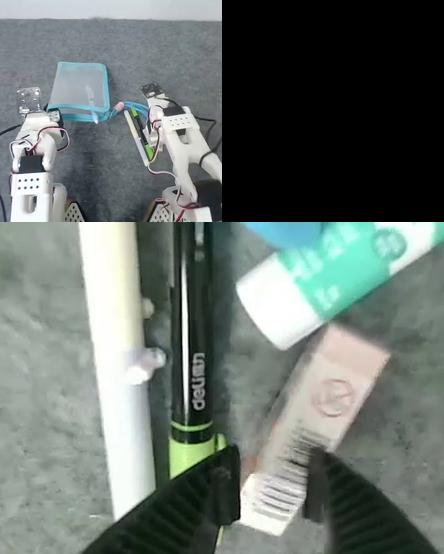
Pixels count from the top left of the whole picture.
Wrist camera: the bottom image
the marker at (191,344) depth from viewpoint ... 0.127 m.
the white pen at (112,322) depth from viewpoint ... 0.126 m.
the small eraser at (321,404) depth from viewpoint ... 0.119 m.
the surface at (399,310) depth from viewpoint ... 0.124 m.
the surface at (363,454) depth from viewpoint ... 0.139 m.
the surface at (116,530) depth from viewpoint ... 0.100 m.
